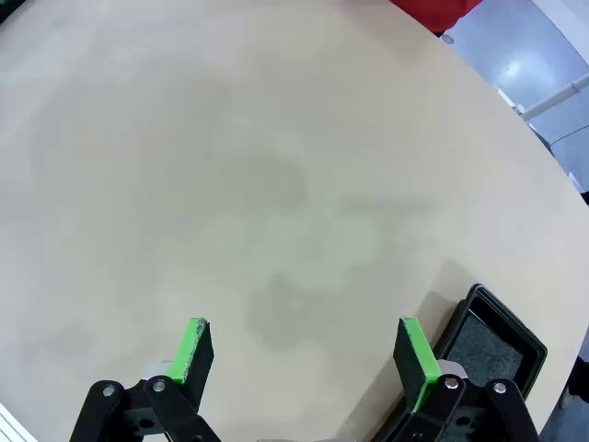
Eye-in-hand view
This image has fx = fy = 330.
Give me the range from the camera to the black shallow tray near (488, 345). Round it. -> 10 inches
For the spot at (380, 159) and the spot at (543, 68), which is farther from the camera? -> the spot at (543, 68)
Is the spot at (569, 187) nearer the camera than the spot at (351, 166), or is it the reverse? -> the spot at (351, 166)
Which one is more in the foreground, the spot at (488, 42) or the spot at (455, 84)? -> the spot at (455, 84)
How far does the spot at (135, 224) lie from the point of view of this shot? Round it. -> 10 inches
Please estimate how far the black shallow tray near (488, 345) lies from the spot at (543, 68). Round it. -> 91 inches
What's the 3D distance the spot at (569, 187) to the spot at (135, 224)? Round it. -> 20 inches
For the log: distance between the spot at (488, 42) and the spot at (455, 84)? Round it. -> 70 inches
